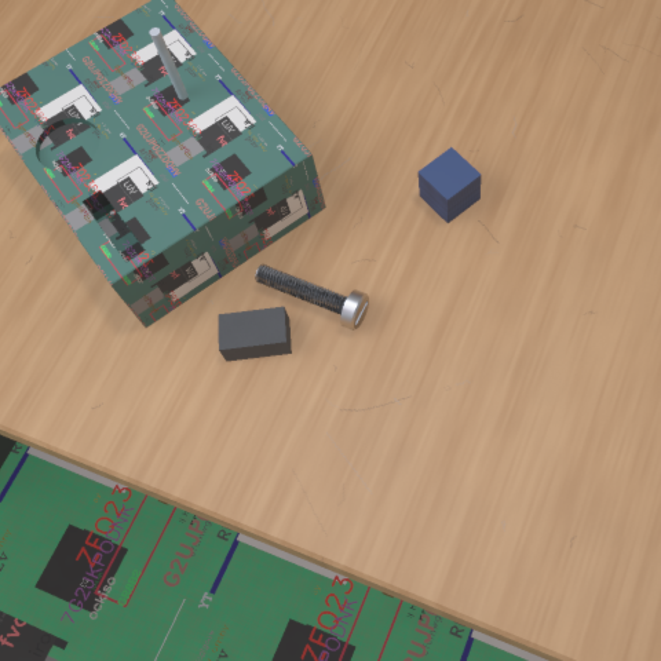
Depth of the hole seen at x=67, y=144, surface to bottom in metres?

0.004

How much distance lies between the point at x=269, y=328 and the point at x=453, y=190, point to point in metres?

0.113

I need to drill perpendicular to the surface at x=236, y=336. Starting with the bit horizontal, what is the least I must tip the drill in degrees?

90

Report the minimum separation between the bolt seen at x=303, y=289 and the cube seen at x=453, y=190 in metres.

0.060

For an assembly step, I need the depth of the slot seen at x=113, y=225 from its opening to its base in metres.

0.017

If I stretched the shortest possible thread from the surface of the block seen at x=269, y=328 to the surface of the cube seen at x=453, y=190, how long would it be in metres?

0.094

